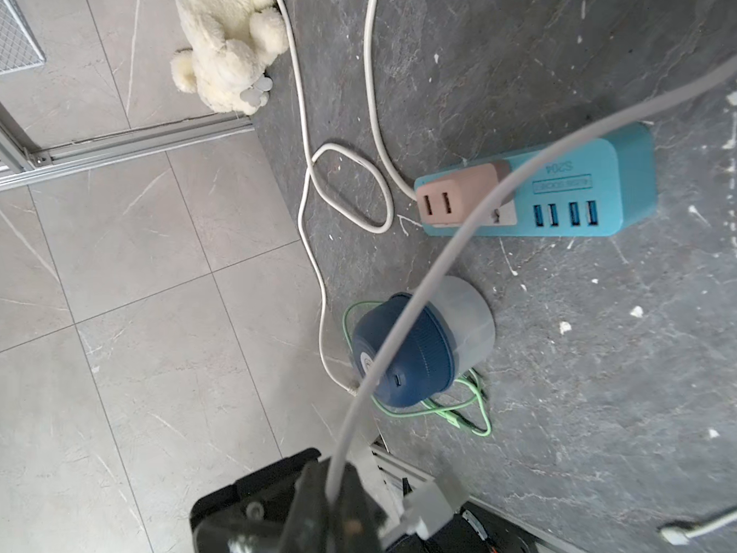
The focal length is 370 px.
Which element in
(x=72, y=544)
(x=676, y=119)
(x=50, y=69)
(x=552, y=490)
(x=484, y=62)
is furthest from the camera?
(x=72, y=544)

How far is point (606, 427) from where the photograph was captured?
0.945 feet

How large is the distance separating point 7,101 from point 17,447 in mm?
515

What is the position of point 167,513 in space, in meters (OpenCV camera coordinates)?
(-0.355, 0.390, 0.625)

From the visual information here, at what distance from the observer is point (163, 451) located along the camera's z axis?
64.0 cm

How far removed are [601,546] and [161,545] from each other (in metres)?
0.66

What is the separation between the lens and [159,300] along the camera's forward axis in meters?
0.68

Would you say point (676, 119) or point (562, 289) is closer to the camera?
point (676, 119)

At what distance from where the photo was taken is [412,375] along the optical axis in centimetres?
29.7

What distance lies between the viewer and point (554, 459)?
344 mm

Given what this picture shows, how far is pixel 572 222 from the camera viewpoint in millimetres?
222

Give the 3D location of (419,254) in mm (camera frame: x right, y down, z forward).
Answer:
(53, -22, 408)

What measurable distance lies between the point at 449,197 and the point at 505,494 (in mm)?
354

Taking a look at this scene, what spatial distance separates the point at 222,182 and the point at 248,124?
0.454 feet

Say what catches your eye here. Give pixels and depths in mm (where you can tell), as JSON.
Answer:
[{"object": "thin white cable", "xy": [402, 328]}, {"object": "teal power strip", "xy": [626, 179], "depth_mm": 197}, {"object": "navy blue grinder", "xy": [422, 356], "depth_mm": 300}]

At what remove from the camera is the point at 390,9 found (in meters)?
0.32

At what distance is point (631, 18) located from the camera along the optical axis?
0.19 metres

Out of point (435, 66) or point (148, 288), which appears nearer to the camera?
point (435, 66)
